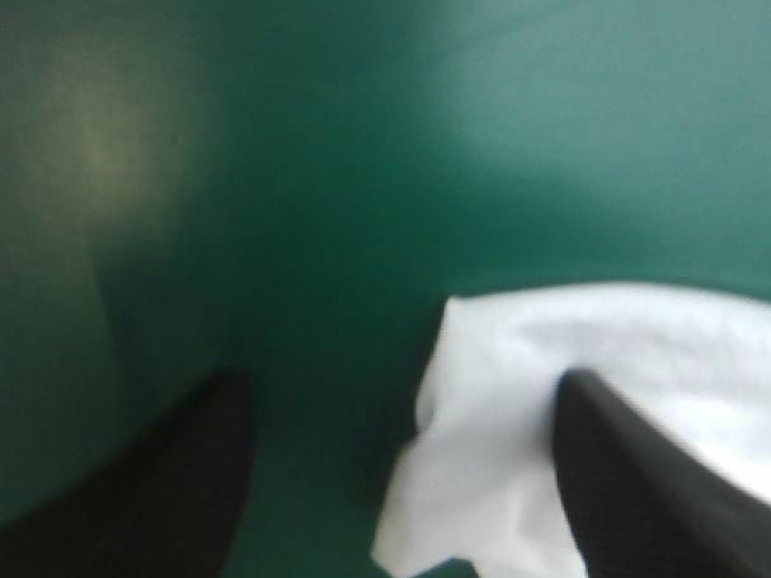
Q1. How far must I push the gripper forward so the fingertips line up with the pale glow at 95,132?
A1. The pale glow at 95,132 lies ahead of the gripper tips, along the gripper axis, by 0.005 metres.

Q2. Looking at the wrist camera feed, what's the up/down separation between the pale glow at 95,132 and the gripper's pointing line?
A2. In the gripper's frame, the pale glow at 95,132 sits relative to its pointing line, up or down, at 0.054 metres up.

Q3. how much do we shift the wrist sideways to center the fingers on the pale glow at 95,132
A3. The side offset from the fingertips to the pale glow at 95,132 works out to 0.052 metres to the left.

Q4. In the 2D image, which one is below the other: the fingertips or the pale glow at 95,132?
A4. The fingertips appear below the pale glow at 95,132 in the 2D image.

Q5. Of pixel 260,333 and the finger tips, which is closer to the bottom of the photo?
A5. The finger tips are nearer the bottom of the photo than pixel 260,333.

